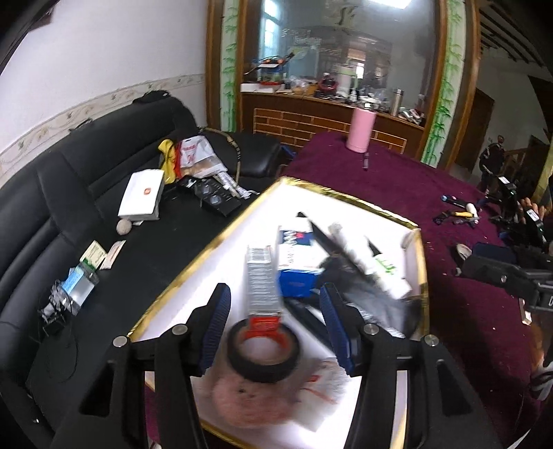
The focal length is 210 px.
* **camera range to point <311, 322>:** 18.2cm
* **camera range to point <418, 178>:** 51.7cm
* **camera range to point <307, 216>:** 30.4cm
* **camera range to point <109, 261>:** 60.5cm
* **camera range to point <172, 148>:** 96.1cm
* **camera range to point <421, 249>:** 23.1cm
